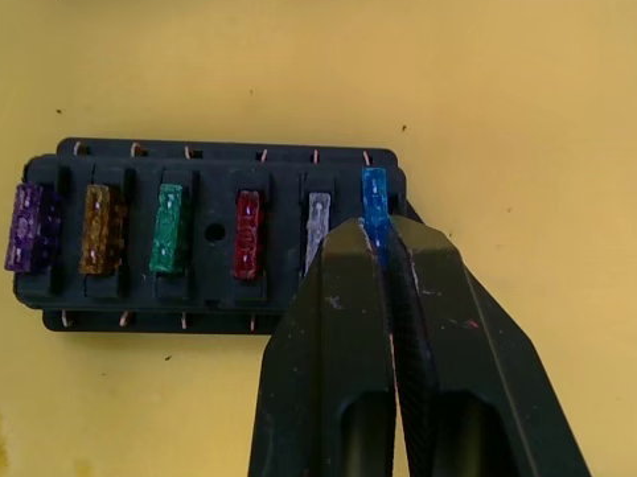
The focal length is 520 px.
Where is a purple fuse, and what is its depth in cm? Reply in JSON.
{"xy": [28, 230], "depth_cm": 11.8}
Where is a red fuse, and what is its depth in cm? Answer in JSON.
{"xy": [247, 233], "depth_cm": 12.2}
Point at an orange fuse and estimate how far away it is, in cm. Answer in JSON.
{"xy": [101, 230], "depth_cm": 11.9}
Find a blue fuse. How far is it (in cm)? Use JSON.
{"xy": [373, 193], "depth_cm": 11.2}
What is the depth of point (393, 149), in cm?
15.4
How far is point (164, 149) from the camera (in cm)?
14.0
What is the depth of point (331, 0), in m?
0.159
